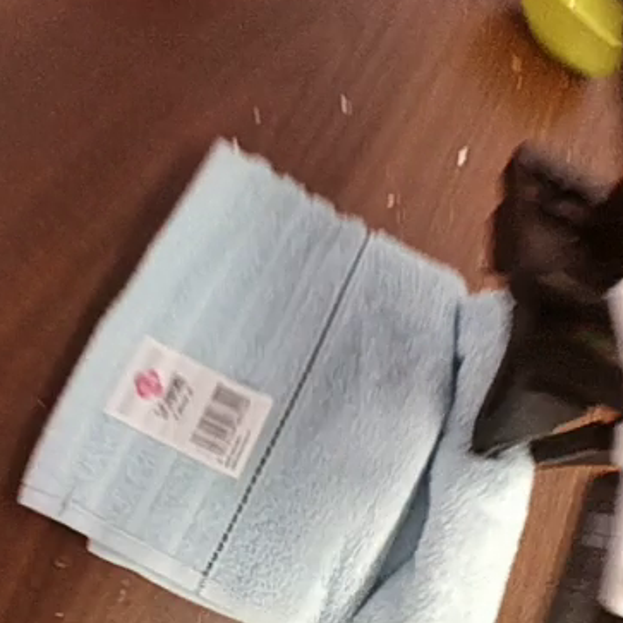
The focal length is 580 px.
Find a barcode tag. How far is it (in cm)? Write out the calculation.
Position in the image: (174, 400)
Endpoints: (123, 374), (256, 439)
Apparent size = √((256 − 123)² + (439 − 374)²) = 148 px
Actual size ≈ 4.9 cm
Depth = focal length × actual size ÷ apparent size = 580 × 4.9 ÷ 148 = 19.2 cm
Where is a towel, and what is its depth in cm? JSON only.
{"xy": [254, 443], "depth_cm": 19.2}
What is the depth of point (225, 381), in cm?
19.3
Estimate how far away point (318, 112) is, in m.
0.243
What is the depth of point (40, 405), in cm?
18.0
